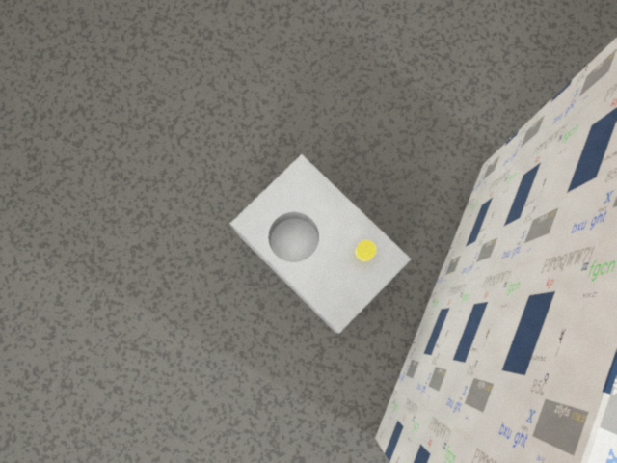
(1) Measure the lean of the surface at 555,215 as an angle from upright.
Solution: 0 degrees
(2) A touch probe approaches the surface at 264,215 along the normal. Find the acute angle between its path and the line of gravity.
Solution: 0 degrees
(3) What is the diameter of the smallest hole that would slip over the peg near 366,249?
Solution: 11 mm
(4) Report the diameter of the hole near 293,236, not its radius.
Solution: 28 mm
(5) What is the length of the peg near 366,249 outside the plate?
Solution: 9 mm
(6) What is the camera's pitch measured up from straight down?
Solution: 10 degrees
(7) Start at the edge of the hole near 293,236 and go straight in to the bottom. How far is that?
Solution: 19 mm
